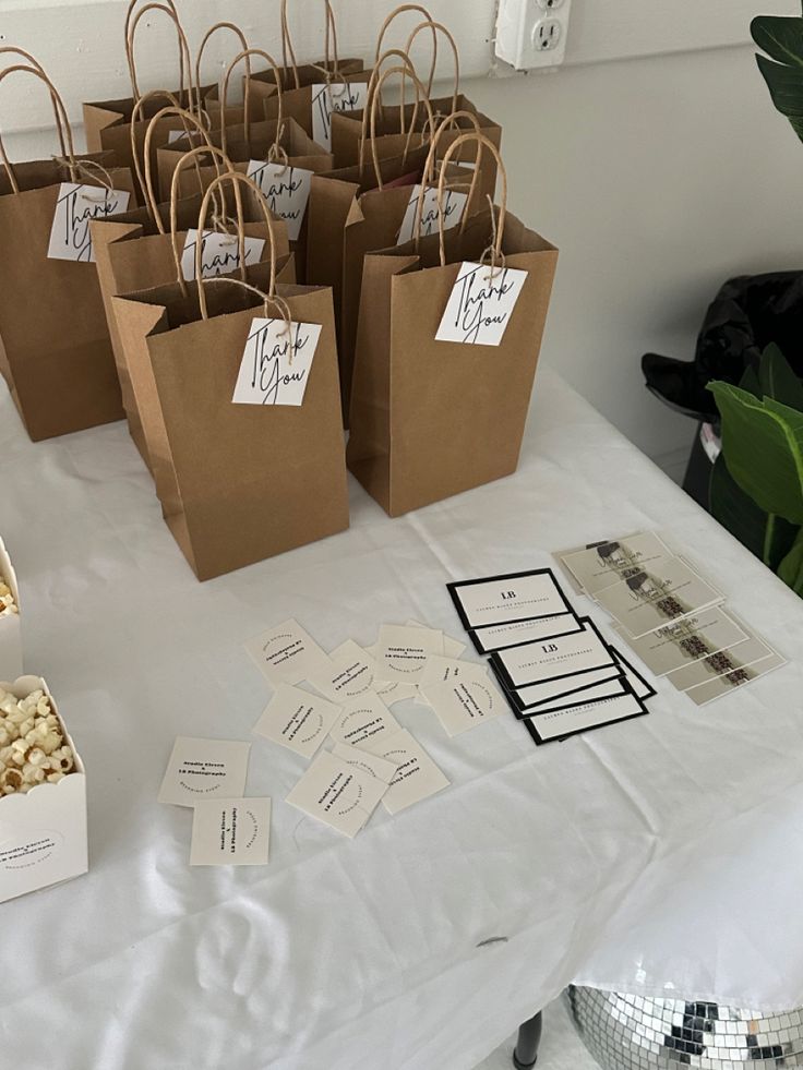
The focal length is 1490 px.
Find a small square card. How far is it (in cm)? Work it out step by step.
Location: (657, 596)
Edges: (603, 608), (715, 588)
Size in pixels = √((715 - 603)² + (608 - 588)²) = 114 px
True size ≈ 8.4 cm
Depth = focal length × true size / size in pixels = 1490 × 8.4 / 114 = 109.8 cm
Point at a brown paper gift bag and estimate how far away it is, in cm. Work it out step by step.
Location: (222, 439)
Edges: (205, 193), (267, 556)
Size in pixels = √((267 - 205)² + (556 - 193)²) = 368 px
True size ≈ 25.9 cm
Depth = focal length × true size / size in pixels = 1490 × 25.9 / 368 = 104.9 cm
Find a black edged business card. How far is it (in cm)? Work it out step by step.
Location: (508, 598)
Edges: (454, 603), (563, 593)
Size in pixels = √((563 - 454)² + (603 - 593)²) = 109 px
True size ≈ 8.1 cm
Depth = focal length × true size / size in pixels = 1490 × 8.1 / 109 = 110.7 cm
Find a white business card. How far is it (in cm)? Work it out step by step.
Location: (337, 793)
Edges: (296, 784), (378, 802)
Size in pixels = √((378 - 296)² + (802 - 784)²) = 84 px
True size ≈ 5.4 cm
Depth = focal length × true size / size in pixels = 1490 × 5.4 / 84 = 95.8 cm
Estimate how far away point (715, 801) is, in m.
0.970
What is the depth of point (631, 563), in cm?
112.9
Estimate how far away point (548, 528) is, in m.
1.160
